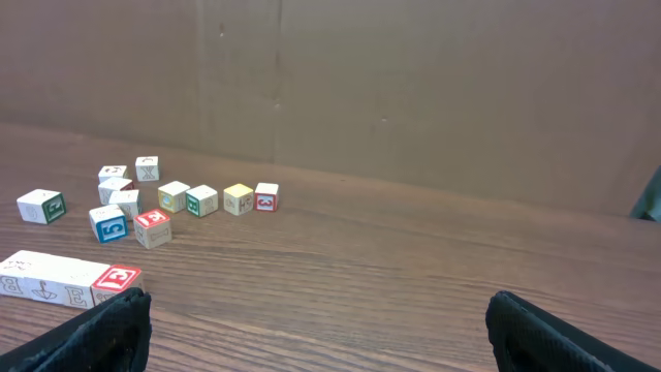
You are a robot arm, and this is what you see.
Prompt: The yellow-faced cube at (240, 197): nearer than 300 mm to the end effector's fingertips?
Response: no

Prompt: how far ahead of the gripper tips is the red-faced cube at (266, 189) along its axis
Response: approx. 359 mm

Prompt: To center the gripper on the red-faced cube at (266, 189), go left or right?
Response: left

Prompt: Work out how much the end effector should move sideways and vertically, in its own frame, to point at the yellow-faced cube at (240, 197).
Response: left 121 mm and down 134 mm

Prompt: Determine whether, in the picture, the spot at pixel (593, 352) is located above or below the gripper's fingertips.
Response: below

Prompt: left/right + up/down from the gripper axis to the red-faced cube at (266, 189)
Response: left 89 mm and down 134 mm

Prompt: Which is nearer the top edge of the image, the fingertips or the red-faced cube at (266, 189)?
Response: the red-faced cube at (266, 189)

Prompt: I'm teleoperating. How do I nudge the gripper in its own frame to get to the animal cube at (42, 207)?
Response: left 338 mm, down 116 mm and forward 271 mm

